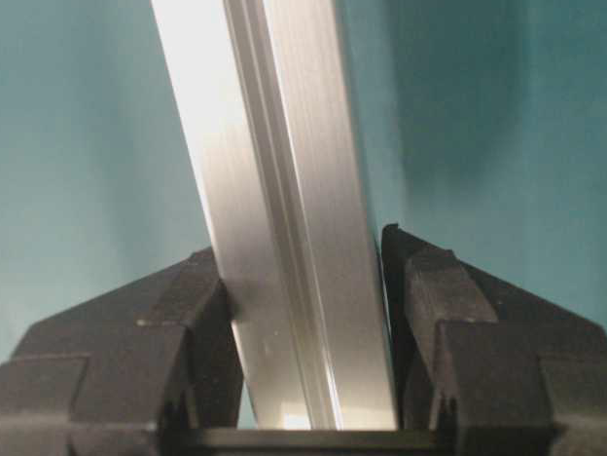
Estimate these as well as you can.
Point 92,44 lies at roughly 23.0 centimetres from the camera.
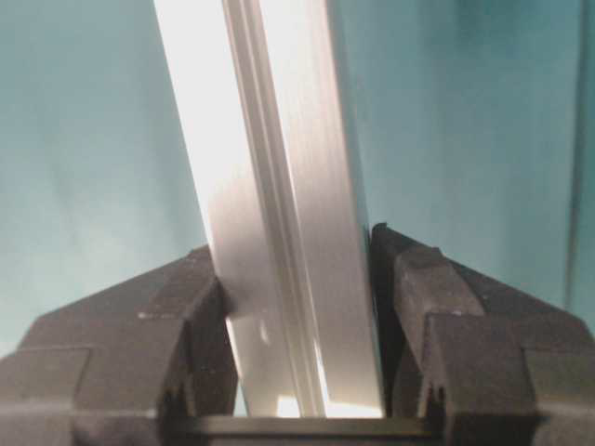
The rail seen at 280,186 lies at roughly 11.3 centimetres from the camera.
